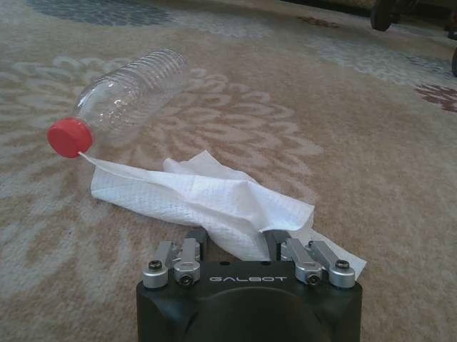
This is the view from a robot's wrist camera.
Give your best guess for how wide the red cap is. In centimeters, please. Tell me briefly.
Around 3.4 centimetres, I'd say.
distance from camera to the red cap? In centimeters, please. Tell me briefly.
Somewhere near 22.7 centimetres.
